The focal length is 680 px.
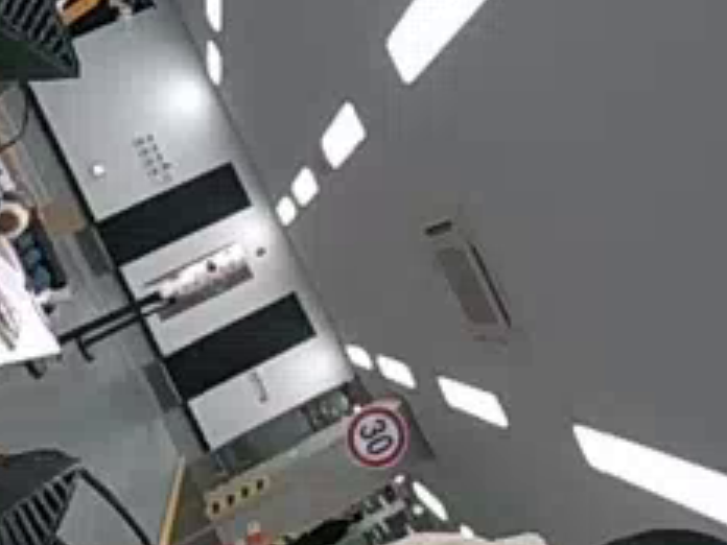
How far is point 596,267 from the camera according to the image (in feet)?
9.99

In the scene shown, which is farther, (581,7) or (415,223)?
(415,223)

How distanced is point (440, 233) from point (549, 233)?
1.24 meters

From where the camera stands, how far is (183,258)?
8742 mm

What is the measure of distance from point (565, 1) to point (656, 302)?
121.9cm

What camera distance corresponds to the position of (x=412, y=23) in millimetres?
3373

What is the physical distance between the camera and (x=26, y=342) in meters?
1.72

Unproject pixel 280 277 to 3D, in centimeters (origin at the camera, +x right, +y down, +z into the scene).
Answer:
(-111.1, 5.9, 899.2)

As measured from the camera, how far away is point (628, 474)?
360.8 cm

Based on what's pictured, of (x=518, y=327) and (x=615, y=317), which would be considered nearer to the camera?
(x=615, y=317)

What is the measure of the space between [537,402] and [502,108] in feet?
6.79

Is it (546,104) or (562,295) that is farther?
(562,295)

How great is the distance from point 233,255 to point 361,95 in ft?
14.95

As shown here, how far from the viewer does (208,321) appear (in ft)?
29.38

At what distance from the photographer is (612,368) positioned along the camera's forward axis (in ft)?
10.91

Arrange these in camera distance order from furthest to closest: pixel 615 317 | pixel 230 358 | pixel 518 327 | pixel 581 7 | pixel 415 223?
pixel 230 358, pixel 415 223, pixel 518 327, pixel 615 317, pixel 581 7

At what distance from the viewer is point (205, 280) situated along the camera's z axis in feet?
29.02

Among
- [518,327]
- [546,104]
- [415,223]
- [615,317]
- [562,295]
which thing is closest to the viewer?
[546,104]

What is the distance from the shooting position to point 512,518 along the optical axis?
6158 mm

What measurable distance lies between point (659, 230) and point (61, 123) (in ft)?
24.14

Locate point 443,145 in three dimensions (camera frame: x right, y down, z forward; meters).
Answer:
(0.450, -0.728, 3.913)

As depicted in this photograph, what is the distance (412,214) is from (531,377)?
4.638 ft

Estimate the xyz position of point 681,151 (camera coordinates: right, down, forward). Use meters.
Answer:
(1.027, -0.393, 2.250)
